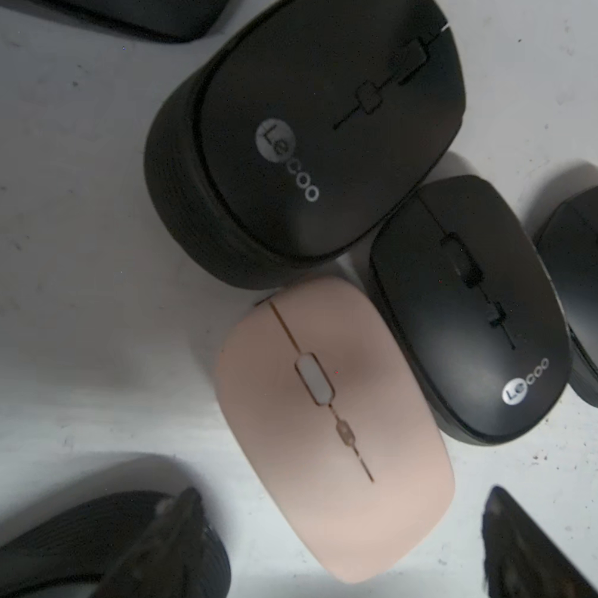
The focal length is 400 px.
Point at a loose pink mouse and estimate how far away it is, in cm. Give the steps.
Location: (329, 424)
Edges: (257, 475), (416, 382)
Span in the image = sqrt((416 - 257)**2 + (475 - 382)**2) = 184 px
True span ~ 5.5 cm
Distance from the camera = focal length * true span / span in the image = 400 * 5.5 / 184 = 12.0 cm
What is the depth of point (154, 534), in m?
0.077
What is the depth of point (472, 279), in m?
0.128
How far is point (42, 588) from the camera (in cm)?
9.7
